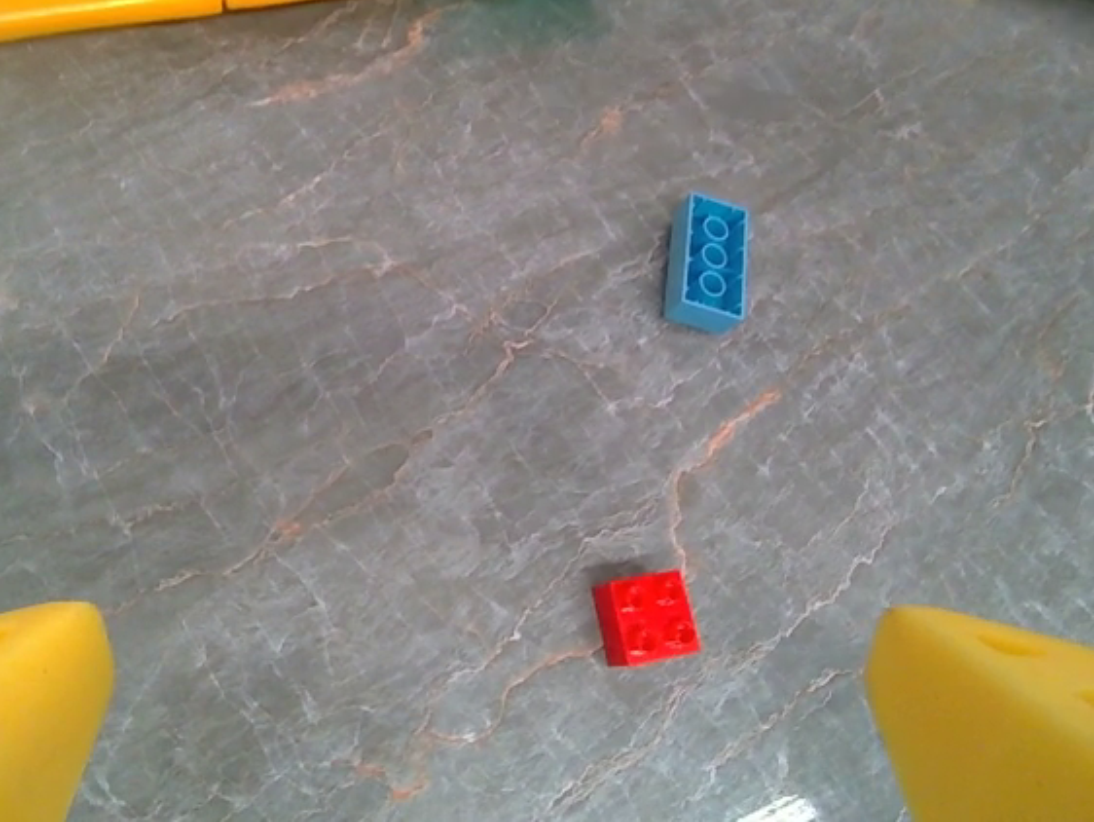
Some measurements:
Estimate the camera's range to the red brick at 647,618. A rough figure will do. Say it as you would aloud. Thirty centimetres.
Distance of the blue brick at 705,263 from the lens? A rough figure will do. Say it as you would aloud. Thirty-six centimetres.
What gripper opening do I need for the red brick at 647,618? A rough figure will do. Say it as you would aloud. Four centimetres.
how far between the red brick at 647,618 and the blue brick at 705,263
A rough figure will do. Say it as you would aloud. Seventeen centimetres.
